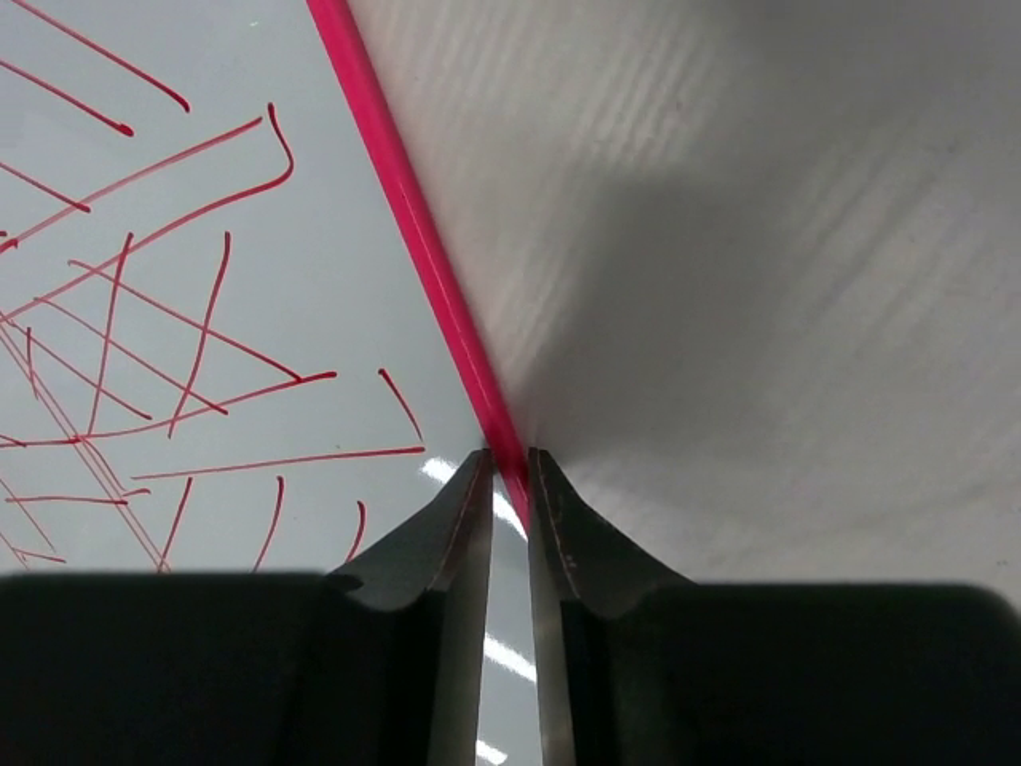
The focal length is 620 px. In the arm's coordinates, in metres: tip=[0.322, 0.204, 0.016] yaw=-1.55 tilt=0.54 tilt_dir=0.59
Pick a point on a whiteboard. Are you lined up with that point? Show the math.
Whiteboard: at (232, 390)
Going straight down, the gripper lands at: (512, 455)
Error right in the picture ≈ -0.085 m
Error up in the picture ≈ 0.006 m
Picture right, in the arm's axes = (cos(yaw), sin(yaw)) = (cos(-1.55), sin(-1.55)) = (0.021, -1.000)
Picture up, in the arm's axes = (-sin(yaw), cos(yaw)) = (1.000, 0.021)
Move = error right · picture right + error up · picture up = -0.085 · (0.021, -1.000) + 0.006 · (1.000, 0.021) = (0.004, 0.085) m
Goal = tip + move = (0.322, 0.204) + (0.004, 0.085) = (0.326, 0.289) m
Length of the move = √(0.004² + 0.085²) = 0.085 m
Lined up (within 0.02 m)? 0.085 ≥ 0.02, so no
